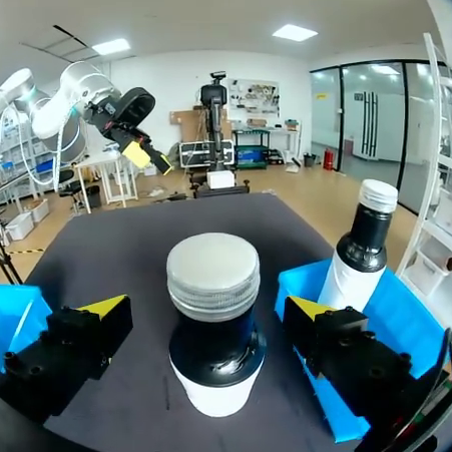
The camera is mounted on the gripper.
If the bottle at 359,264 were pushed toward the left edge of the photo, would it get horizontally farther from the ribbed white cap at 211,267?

no

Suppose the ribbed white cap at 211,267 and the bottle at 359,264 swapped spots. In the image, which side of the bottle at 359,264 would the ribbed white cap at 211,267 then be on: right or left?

right

